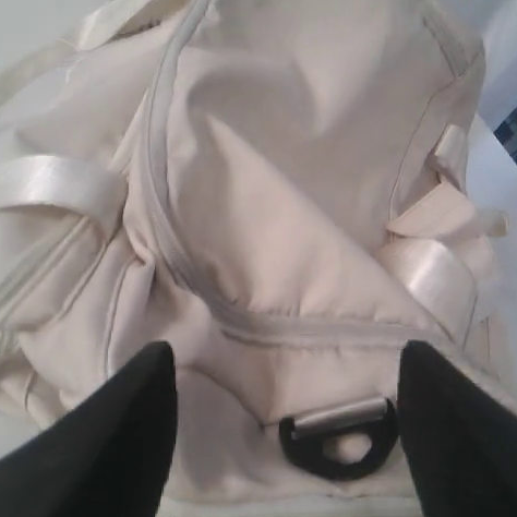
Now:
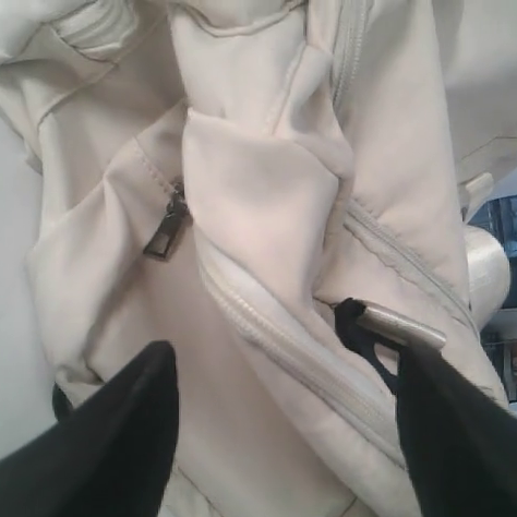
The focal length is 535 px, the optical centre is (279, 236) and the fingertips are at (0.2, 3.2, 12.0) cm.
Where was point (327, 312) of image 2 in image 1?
[275, 435]
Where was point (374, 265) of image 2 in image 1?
[309, 359]
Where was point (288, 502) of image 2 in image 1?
out of view
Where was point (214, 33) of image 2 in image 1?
[44, 329]
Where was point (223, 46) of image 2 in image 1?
[50, 335]
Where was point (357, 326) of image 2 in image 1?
[295, 440]
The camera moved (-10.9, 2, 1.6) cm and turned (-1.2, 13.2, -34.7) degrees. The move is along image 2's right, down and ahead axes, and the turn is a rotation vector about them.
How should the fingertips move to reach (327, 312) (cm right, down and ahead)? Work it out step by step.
Same point in image 1: (275, 435)
Lens distortion: small
Corrected for the turn = (275, 435) rotated by (1.2, -13.2, 34.7) degrees = (41, 356)
Shift in x = 41 - 327 = -286 px
Pixels from centre = 41 - 279 = -238 px
Depth = (focal length * move right - pixels from centre * move ahead) / shift = (535 * (-10.9) - (-238) * 1.6) / (-286) = (-5831.5 - (-380.8)) / (-286) = -5450.7 / (-286) = 19.1 cm
Right of the camera = (x - centre x) * depth / focal length = (327 - 279) * 19.1 / 535 = 1.7 cm
Down from the camera = (y - centre y) * depth / focal length = (312 - 236) * 19.1 / 535 = 2.7 cm
Offset = (right, down, depth) - fingertips = (1.7, 2.7, 19.1) - (0.2, 3.2, 12.0) = (1.5, -0.5, 7.1) cm
Is that point where the fingertips would close? no
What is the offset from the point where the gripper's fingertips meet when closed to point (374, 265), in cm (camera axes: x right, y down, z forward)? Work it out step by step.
Same point in image 1: (309, 359)
Lens distortion: small
Corrected for the turn = (309, 359) rotated by (1.2, -13.2, 34.7) degrees = (118, 309)
Shift in x = 118 - 374 = -256 px
Pixels from centre = 118 - 279 = -161 px
Depth = (focal length * move right - pixels from centre * move ahead) / shift = (535 * (-10.9) - (-161) * 1.6) / (-256) = (-5831.5 - (-257.6)) / (-256) = -5573.9 / (-256) = 21.8 cm
Right of the camera = (x - centre x) * depth / focal length = (374 - 279) * 21.8 / 535 = 3.9 cm
Down from the camera = (y - centre y) * depth / focal length = (265 - 236) * 21.8 / 535 = 1.2 cm
Offset = (right, down, depth) - fingertips = (3.9, 1.2, 21.8) - (0.2, 3.2, 12.0) = (3.7, -2.0, 9.8) cm
Is that point where the fingertips would close? no
